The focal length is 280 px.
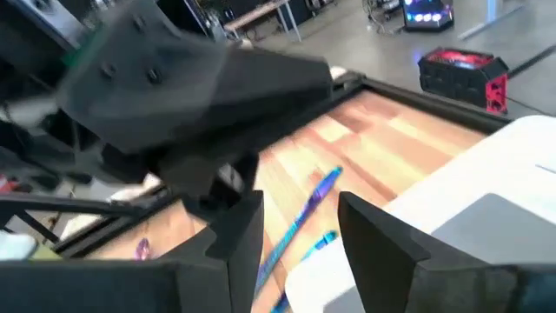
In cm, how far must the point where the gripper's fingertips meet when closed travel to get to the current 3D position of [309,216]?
27.1

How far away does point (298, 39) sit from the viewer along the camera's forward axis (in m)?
4.516

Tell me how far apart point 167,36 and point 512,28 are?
3228 millimetres

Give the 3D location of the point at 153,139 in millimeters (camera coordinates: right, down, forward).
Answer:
(-43, -6, 100)

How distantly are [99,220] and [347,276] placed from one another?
1.736 feet

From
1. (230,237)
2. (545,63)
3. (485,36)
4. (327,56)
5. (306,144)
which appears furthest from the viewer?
(327,56)

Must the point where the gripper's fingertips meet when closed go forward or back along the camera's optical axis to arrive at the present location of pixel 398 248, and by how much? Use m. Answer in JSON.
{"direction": "back", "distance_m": 0.044}

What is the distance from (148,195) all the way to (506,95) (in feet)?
7.150

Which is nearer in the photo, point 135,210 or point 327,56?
point 135,210

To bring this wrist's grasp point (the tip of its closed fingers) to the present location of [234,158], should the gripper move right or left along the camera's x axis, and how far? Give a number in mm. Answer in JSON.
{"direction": "left", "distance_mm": 28}

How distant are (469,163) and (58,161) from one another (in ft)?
1.100

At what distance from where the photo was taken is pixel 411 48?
2.858 m

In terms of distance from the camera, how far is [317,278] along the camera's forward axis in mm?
260

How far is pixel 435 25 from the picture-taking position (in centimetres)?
287.6

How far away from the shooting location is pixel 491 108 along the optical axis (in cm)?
160.1

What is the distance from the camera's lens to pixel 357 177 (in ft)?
1.279

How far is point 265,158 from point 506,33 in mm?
2867

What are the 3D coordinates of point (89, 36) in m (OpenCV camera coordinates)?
(-0.064, -0.041, 0.096)

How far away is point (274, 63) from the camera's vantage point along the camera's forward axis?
9.7 cm

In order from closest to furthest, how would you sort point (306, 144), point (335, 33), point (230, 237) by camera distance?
point (230, 237)
point (306, 144)
point (335, 33)

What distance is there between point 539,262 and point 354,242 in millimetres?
234

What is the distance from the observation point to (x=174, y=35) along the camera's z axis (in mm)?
109

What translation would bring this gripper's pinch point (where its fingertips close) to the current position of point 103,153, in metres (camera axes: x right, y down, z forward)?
(-0.081, -0.019, 0.006)

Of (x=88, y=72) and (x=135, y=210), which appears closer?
(x=88, y=72)

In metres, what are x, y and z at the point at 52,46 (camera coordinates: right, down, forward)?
(-0.074, -0.036, 0.093)

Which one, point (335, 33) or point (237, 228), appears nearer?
point (237, 228)

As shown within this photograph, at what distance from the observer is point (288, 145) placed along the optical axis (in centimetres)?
53.2
